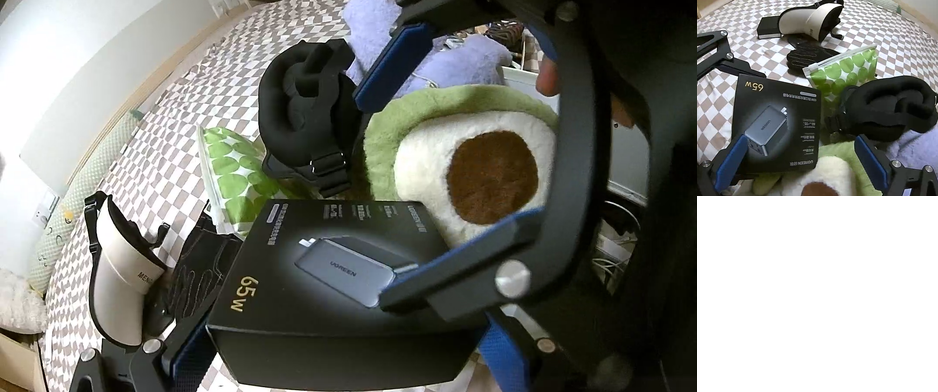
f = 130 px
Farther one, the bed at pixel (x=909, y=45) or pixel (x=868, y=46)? From the camera's viewpoint, the farther of the bed at pixel (x=909, y=45) and pixel (x=868, y=46) is the bed at pixel (x=909, y=45).
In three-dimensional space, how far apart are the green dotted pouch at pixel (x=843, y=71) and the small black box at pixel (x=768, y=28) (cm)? In the real scene, the green dotted pouch at pixel (x=843, y=71) and the small black box at pixel (x=768, y=28) are separated by 39.3 centimetres, point to point.
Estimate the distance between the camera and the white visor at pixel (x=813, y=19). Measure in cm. Looking through the camera, the white visor at pixel (x=813, y=19) is about 36.5 centimetres away.
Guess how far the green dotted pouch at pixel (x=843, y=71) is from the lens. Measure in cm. The distance from the camera to the green dotted pouch at pixel (x=843, y=71) is 18.9 centimetres.
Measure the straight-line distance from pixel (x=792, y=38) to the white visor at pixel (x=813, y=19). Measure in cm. As the crow flies, pixel (x=792, y=38) to the white visor at pixel (x=813, y=19) is 11.4 centimetres.
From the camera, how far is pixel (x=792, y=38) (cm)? The estimated depth of pixel (x=792, y=38) from the camera is 44.4 centimetres.
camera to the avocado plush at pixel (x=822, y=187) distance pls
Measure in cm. The camera sees the avocado plush at pixel (x=822, y=187) at a depth of 12.5 centimetres.
